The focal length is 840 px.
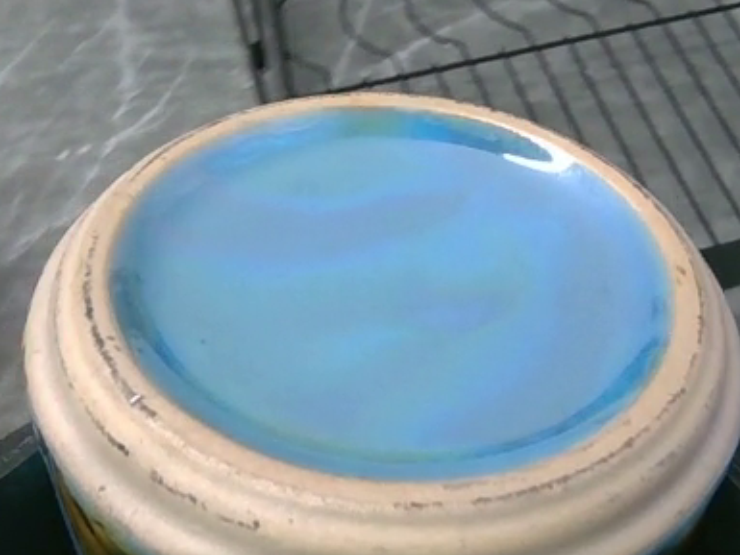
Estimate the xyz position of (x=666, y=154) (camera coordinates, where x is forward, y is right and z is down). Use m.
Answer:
(0.411, 0.149, -0.062)

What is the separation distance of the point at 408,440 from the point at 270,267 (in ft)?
0.09

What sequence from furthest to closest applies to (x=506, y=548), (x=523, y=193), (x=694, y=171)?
(x=694, y=171) > (x=523, y=193) > (x=506, y=548)

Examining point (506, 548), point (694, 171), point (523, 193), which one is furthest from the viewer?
point (694, 171)

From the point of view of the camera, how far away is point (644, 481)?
7.9 cm

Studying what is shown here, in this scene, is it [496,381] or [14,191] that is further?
[14,191]

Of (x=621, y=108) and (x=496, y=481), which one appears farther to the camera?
(x=621, y=108)

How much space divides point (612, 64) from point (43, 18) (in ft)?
1.02

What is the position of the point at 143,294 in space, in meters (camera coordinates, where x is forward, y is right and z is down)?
(0.093, -0.025, 0.002)

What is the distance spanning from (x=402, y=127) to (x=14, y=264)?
32.1 cm

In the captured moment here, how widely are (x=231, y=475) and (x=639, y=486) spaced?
3.8 cm

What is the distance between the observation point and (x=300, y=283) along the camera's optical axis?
9.7 centimetres

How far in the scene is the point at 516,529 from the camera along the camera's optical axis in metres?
0.07

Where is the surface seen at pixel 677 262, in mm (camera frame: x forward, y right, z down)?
(99, 37, -2)

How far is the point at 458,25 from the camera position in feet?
1.47

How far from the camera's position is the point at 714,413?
86 mm

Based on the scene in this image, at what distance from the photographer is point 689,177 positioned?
0.41 m

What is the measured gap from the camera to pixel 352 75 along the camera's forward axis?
433 mm

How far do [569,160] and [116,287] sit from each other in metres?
0.06

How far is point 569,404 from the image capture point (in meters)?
0.08

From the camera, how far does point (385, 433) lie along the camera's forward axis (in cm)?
8.1

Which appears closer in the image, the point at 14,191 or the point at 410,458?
the point at 410,458

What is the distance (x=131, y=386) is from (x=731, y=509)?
0.07 metres
